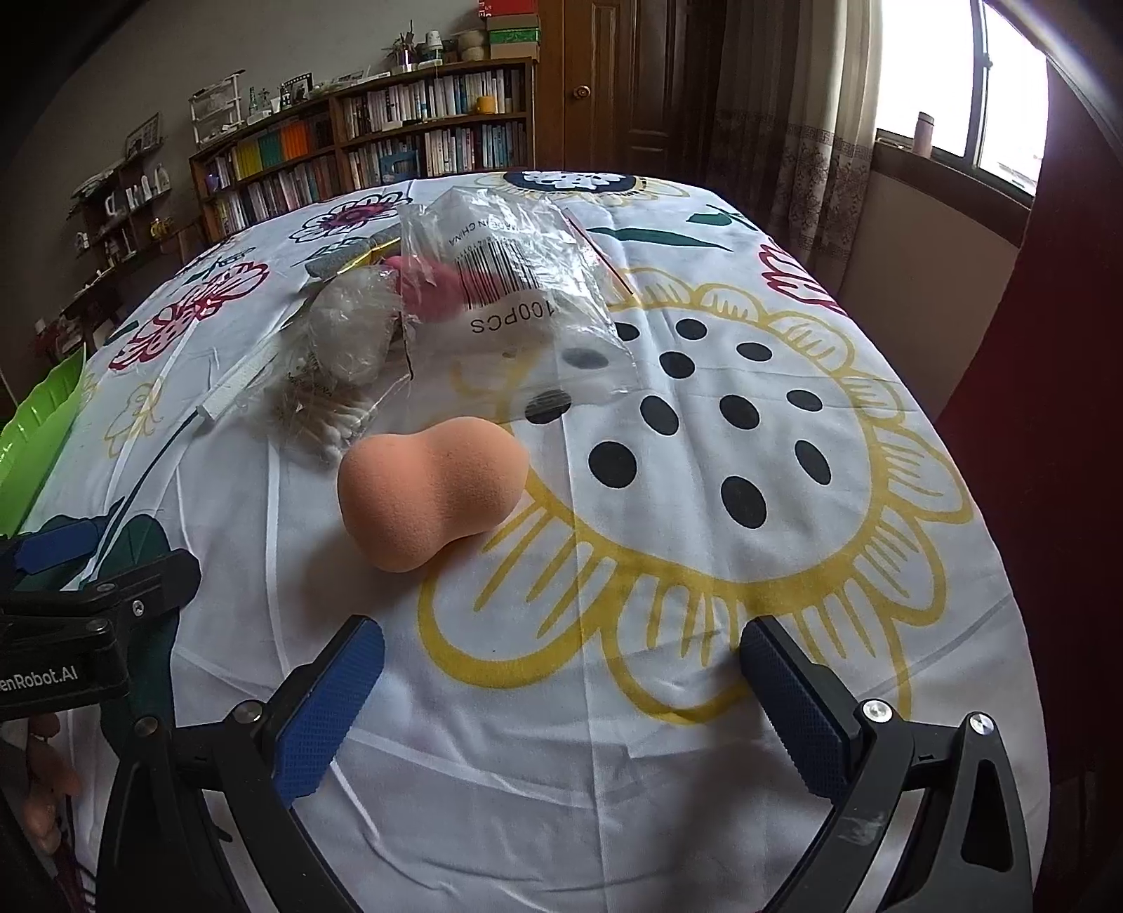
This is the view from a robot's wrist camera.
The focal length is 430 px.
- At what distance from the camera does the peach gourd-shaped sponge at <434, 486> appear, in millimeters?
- 108mm
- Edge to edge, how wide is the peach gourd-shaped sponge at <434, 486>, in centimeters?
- 3.2cm
